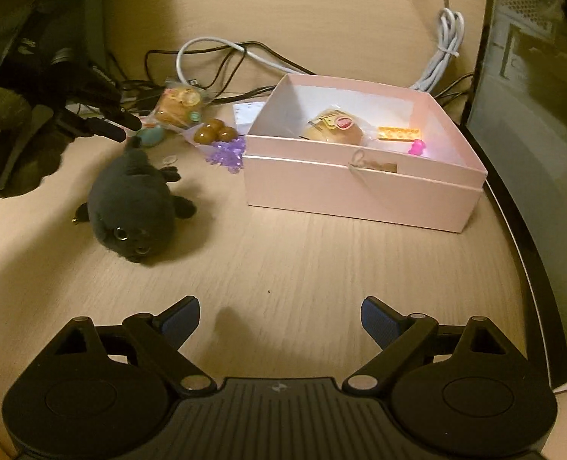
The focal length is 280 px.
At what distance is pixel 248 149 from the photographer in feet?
0.670

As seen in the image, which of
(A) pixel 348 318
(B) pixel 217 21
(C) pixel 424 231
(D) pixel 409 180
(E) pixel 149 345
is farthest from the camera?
(B) pixel 217 21

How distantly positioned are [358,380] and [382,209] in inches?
7.05

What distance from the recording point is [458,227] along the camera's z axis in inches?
8.39

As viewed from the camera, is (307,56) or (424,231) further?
(307,56)

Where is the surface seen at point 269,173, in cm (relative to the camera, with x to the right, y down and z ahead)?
(-1.0, -4.3, 21.3)

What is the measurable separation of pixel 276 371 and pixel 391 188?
151 millimetres

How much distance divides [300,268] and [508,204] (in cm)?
20.8

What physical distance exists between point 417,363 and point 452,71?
442mm

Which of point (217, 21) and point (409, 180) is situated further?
point (217, 21)

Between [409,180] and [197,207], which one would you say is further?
[197,207]

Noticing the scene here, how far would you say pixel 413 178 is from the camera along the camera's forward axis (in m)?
0.191

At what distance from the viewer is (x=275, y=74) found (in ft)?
1.382

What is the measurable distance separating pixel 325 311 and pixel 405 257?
8.1 cm

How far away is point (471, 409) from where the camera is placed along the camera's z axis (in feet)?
0.127

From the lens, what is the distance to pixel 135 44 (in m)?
0.407

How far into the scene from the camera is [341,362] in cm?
14.8

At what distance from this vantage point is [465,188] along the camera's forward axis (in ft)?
0.609

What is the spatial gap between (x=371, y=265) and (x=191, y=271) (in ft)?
0.423

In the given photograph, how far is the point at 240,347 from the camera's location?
15.4 cm

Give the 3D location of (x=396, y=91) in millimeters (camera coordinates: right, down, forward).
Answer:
(148, -180, 314)

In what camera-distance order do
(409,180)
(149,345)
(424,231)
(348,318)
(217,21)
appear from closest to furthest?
1. (149,345)
2. (348,318)
3. (409,180)
4. (424,231)
5. (217,21)

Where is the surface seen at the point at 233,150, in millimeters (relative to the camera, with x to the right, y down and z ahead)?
(-55, -87, 298)
